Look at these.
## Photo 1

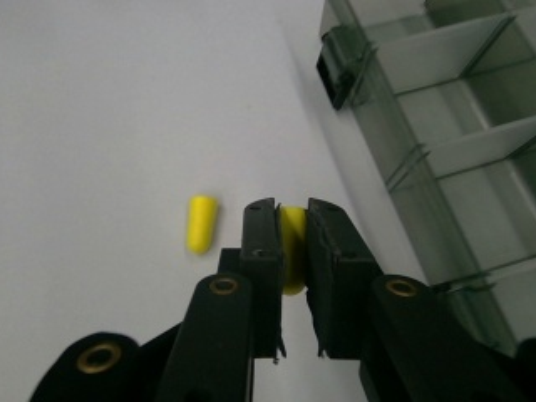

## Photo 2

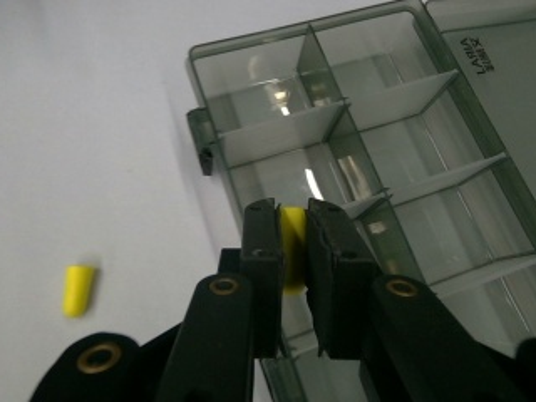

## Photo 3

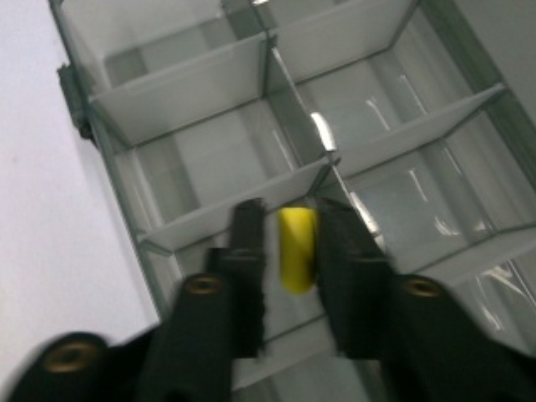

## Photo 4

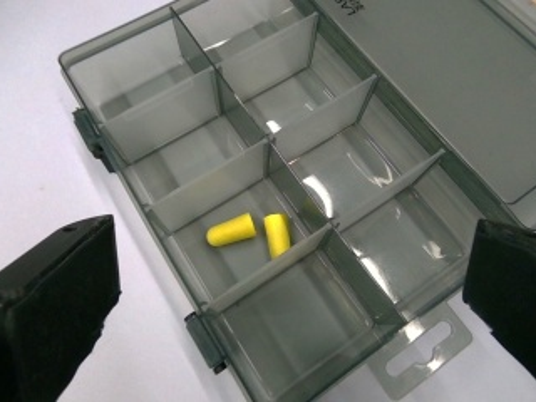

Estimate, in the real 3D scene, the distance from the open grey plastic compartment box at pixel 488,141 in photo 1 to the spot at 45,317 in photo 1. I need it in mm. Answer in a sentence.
Taking depth into account, the open grey plastic compartment box at pixel 488,141 in photo 1 and the spot at 45,317 in photo 1 are 195 mm apart.
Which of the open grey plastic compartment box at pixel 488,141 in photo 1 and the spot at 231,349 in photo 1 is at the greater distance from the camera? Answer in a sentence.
Seen from the camera, of the open grey plastic compartment box at pixel 488,141 in photo 1 and the spot at 231,349 in photo 1 the further one is the open grey plastic compartment box at pixel 488,141 in photo 1.
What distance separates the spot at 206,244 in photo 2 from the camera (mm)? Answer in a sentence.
The camera depth at the spot at 206,244 in photo 2 is 190 mm.
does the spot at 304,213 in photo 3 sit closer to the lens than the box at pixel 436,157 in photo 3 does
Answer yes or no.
yes
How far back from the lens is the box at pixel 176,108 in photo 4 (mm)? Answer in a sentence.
The box at pixel 176,108 in photo 4 is at a depth of 186 mm.
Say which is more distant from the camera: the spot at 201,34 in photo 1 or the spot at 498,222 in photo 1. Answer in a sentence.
Of the spot at 201,34 in photo 1 and the spot at 498,222 in photo 1, the one sitting further away is the spot at 201,34 in photo 1.
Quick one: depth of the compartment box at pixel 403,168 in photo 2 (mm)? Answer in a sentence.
The estimated depth of the compartment box at pixel 403,168 in photo 2 from the camera is 212 mm.
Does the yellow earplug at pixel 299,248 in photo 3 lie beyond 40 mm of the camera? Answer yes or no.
yes
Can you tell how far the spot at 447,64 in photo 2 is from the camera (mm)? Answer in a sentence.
The spot at 447,64 in photo 2 sits 190 mm from the camera.
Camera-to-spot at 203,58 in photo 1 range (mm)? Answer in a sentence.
The spot at 203,58 in photo 1 is at a depth of 196 mm.
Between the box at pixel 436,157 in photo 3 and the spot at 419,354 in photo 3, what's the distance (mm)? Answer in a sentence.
The direct distance between the box at pixel 436,157 in photo 3 and the spot at 419,354 in photo 3 works out to 123 mm.
